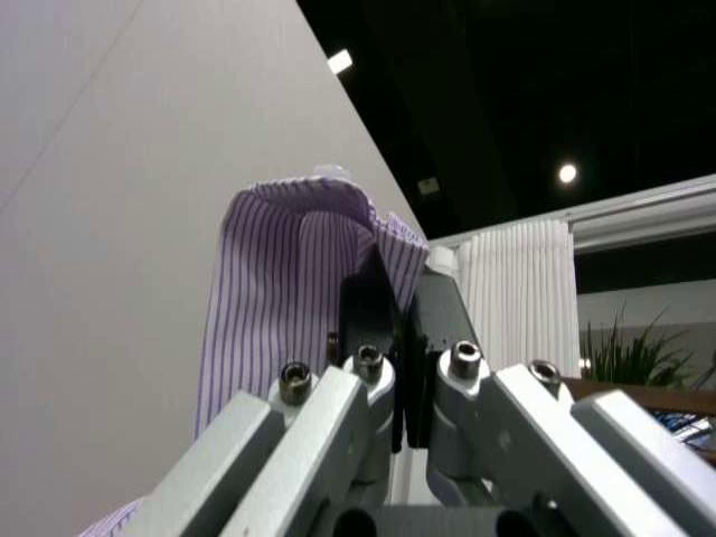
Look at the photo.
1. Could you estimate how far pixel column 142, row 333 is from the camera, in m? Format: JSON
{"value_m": 0.564}
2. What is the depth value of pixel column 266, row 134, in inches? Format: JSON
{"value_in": 32.9}
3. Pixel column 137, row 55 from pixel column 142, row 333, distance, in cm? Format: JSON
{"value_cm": 34.3}
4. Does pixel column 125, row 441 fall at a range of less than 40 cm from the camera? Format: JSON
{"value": false}
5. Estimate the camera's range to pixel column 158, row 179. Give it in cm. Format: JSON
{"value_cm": 61.1}
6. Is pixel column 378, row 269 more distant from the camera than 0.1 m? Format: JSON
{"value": true}
